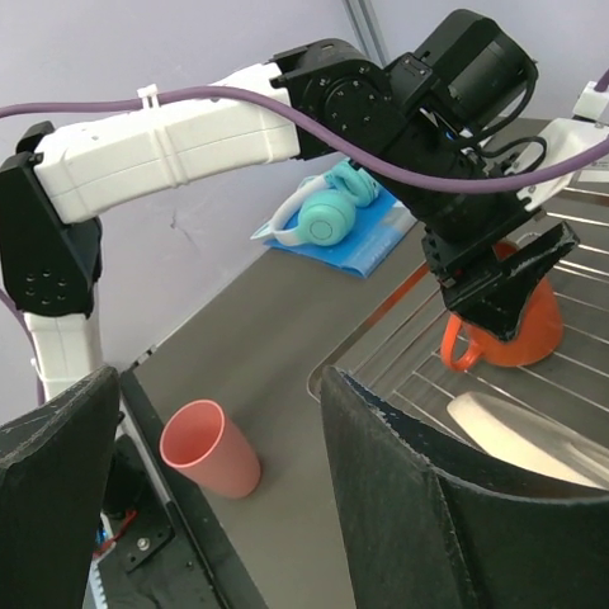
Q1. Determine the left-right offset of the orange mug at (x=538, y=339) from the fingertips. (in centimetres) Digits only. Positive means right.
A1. 28.2

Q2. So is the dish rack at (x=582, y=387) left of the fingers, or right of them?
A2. right

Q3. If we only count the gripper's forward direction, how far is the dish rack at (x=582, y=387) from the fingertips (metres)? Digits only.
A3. 0.148

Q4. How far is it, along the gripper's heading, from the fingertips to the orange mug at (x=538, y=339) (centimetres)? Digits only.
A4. 18.5

